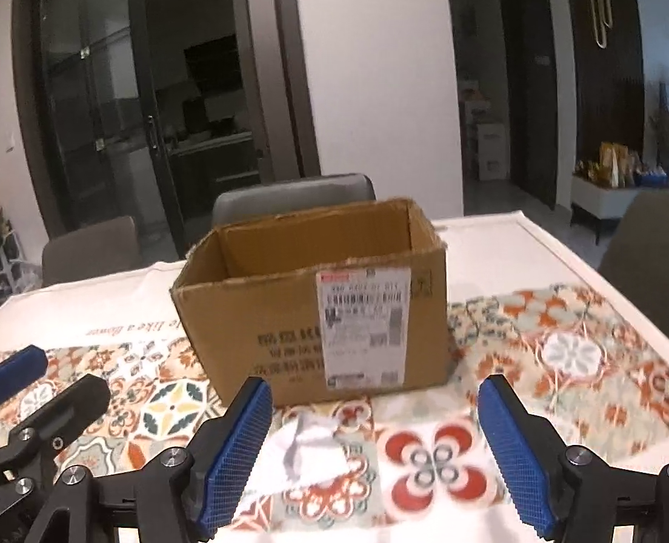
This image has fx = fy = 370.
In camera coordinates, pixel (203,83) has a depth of 316.7 centimeters.
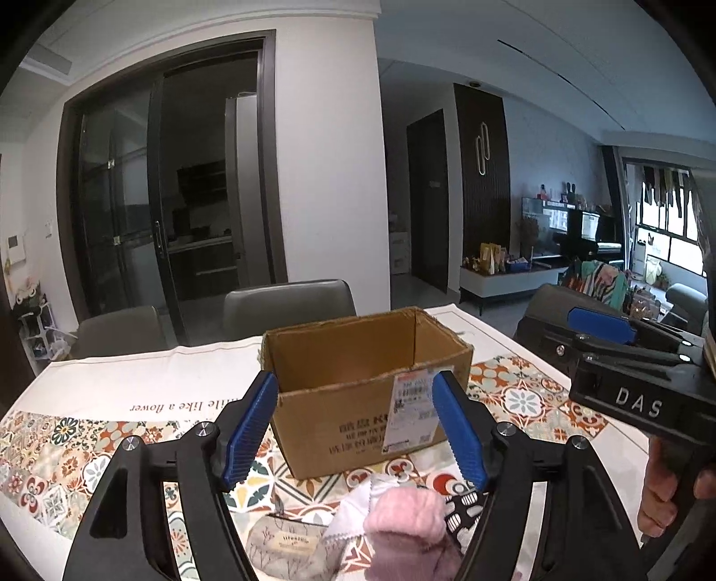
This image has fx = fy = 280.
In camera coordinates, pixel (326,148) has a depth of 126.2 centimeters.
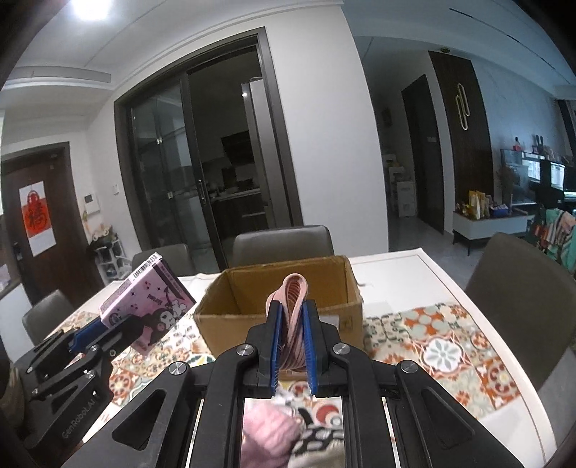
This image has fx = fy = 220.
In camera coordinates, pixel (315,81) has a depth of 112.7 centimeters.
